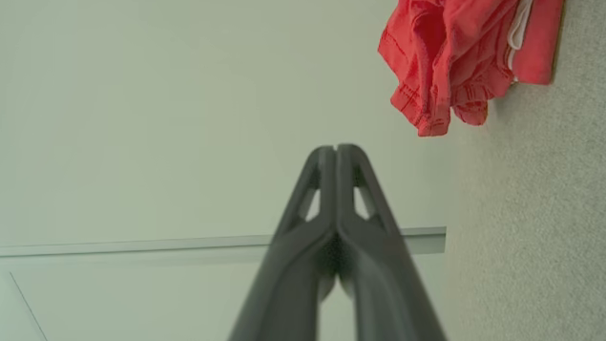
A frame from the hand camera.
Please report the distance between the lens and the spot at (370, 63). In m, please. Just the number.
0.721

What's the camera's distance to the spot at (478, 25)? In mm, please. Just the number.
227

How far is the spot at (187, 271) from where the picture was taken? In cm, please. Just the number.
96.2

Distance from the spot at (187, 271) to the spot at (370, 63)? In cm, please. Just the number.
54.9

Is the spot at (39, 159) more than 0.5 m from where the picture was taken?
yes

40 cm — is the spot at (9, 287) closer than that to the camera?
no

